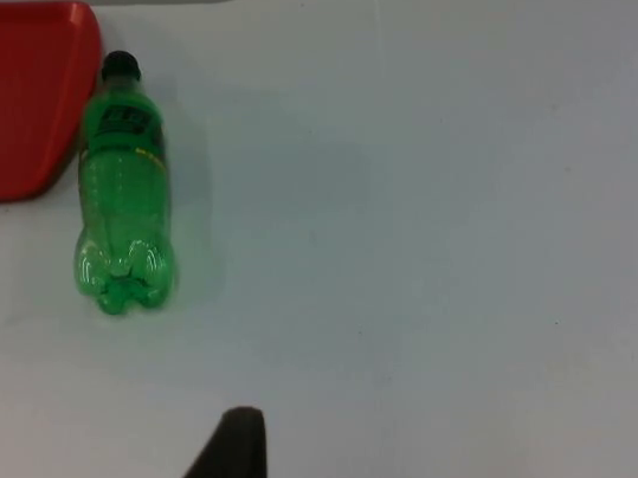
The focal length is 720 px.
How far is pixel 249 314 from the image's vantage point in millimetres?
471

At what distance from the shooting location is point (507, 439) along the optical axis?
41.5cm

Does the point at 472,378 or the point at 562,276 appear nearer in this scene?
the point at 472,378

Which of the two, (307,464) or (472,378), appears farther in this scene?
(472,378)

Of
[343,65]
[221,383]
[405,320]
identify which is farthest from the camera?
[343,65]

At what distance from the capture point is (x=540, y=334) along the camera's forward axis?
0.462 metres

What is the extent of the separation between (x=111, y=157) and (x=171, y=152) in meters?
0.094

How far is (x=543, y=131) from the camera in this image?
0.590 metres

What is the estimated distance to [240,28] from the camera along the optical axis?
68.7 cm

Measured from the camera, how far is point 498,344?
45.7cm

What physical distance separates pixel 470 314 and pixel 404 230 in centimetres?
8.2

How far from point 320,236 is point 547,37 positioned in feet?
1.050

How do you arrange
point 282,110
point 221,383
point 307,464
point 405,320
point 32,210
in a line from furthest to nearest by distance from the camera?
point 282,110
point 32,210
point 405,320
point 221,383
point 307,464

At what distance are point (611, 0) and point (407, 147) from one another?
0.298 meters

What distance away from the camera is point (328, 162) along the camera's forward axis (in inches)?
22.28

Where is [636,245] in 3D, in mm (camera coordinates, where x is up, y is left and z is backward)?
(-5, -220, -512)

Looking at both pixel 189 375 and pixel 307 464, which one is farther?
pixel 189 375

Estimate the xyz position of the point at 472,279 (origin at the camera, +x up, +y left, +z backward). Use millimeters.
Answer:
(-28, -104, -490)

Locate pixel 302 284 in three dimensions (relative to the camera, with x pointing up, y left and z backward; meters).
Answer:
(-0.031, 0.011, -0.487)

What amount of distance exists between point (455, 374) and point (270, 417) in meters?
0.116

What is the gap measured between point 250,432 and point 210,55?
0.597 metres

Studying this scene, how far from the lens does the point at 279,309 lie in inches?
18.62

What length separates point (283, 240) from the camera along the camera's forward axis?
513mm
